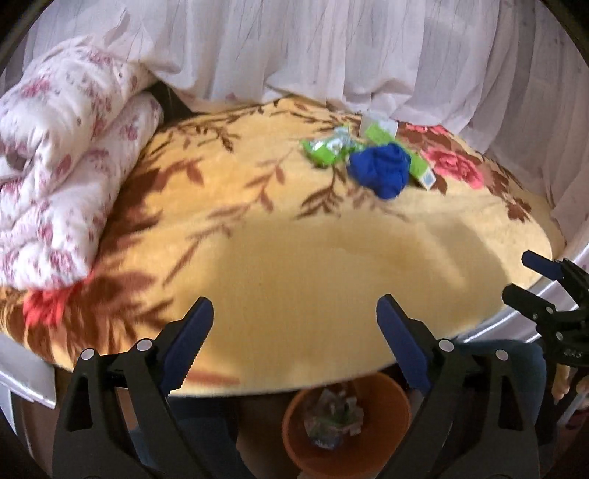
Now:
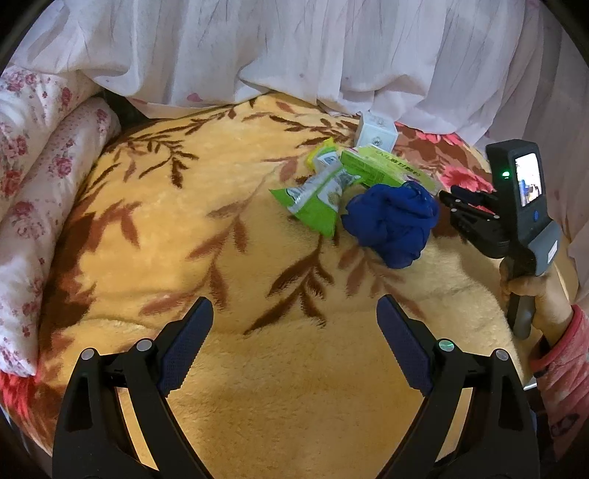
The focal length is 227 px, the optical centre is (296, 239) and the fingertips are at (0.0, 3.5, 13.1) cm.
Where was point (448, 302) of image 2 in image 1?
[428, 219]
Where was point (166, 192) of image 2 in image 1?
[223, 153]
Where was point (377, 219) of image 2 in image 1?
[370, 165]
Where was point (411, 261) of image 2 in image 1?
[397, 193]
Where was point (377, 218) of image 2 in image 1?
[369, 165]
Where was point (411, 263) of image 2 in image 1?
[397, 196]
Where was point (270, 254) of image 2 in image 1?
[301, 186]
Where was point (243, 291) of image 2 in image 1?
[284, 203]
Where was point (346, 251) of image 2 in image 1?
[351, 187]
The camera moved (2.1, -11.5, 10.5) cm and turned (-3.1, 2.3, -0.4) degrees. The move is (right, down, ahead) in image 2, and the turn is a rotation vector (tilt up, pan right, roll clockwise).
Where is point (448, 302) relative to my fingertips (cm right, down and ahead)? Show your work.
Same point in image 1: (428, 219)
Lens distortion: too large to triangulate
Depth by eye ≈ 19.6 cm
Right of the camera ≈ 16.3 cm
Down from the camera ≈ 6.7 cm
Offset = (right, down, depth) - fingertips = (16.3, 6.7, 19.6) - (0.0, 3.5, 13.1) = (16.3, 3.2, 6.5) cm
Between the fingers? no
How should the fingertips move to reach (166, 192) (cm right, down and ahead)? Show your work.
Same point in image 1: (223, 153)
Lens distortion: too large to triangulate
Depth by eye ≈ 25.5 cm
Right of the camera ≈ -16.8 cm
Down from the camera ≈ -6.1 cm
Offset = (right, down, depth) - fingertips = (-16.8, -6.1, 25.5) - (0.0, 3.5, 13.1) = (-16.8, -9.6, 12.4) cm
Between the fingers? no
